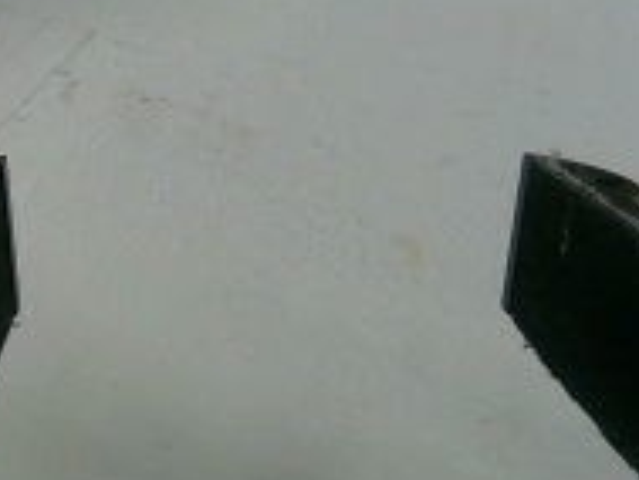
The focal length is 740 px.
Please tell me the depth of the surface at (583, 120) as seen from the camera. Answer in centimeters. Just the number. 22.5
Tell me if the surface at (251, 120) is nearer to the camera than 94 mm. no
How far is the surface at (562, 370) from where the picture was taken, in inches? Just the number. 3.9
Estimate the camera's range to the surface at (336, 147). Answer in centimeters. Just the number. 21.3
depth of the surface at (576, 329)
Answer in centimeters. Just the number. 9.6
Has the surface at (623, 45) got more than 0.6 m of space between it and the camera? no
